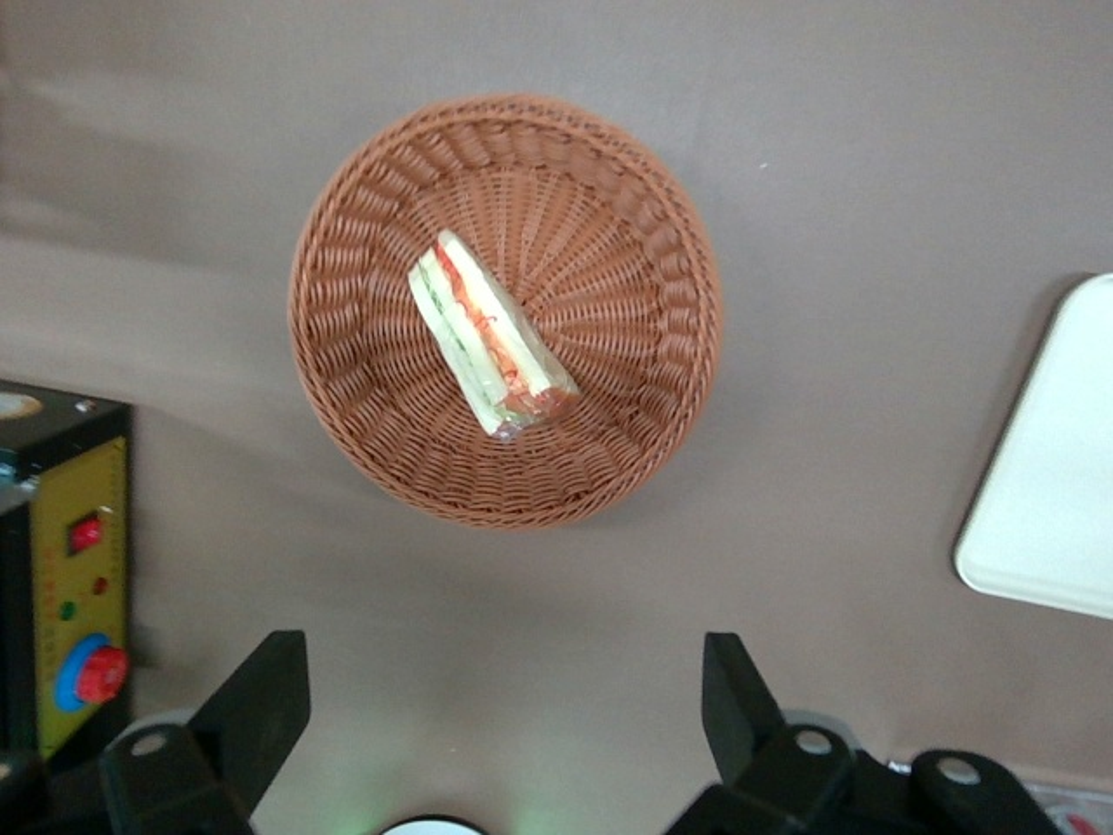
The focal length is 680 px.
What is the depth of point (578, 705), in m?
0.605
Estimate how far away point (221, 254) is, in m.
0.496
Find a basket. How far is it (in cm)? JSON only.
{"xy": [355, 211], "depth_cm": 45.6}
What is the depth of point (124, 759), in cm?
10.1
